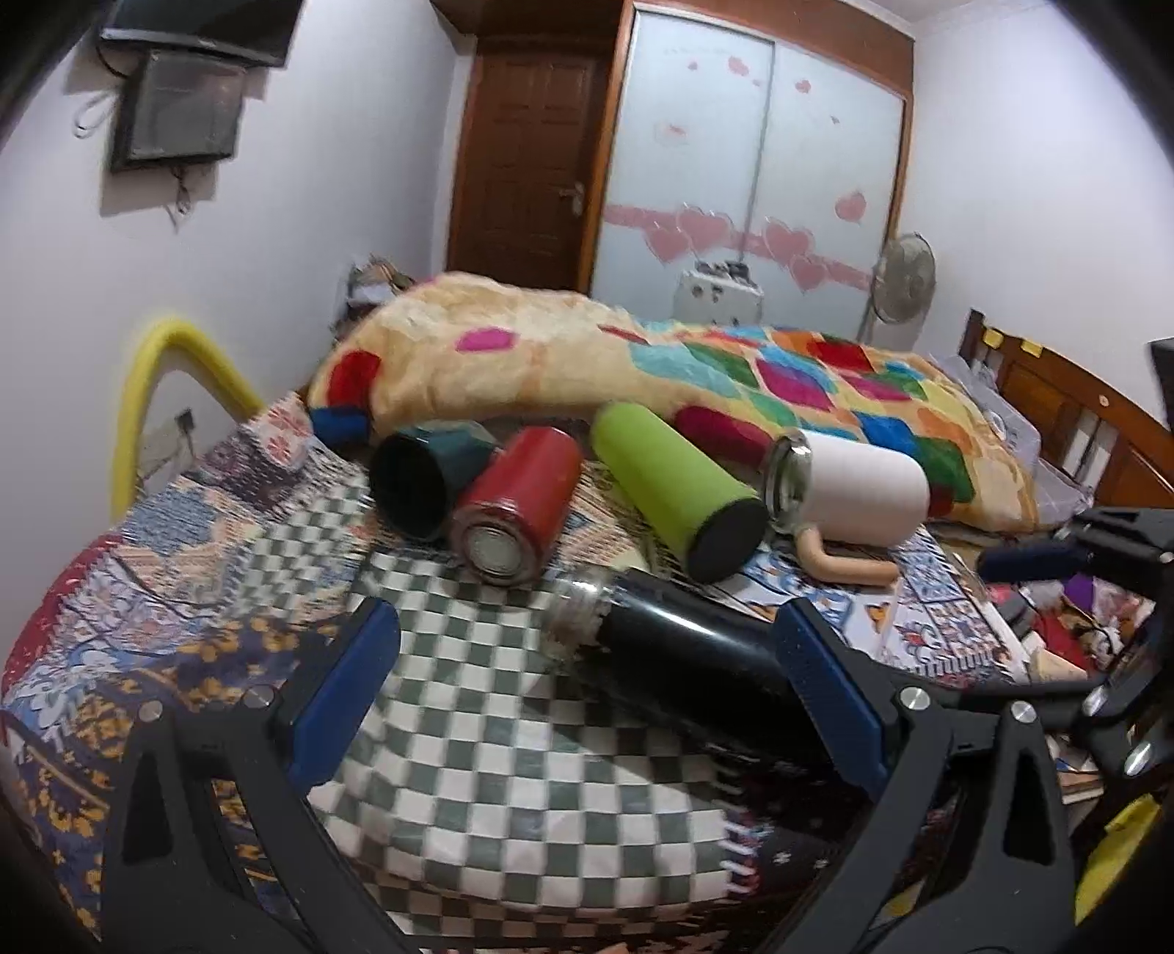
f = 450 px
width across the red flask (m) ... 0.06
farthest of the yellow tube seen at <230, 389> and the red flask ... yellow tube
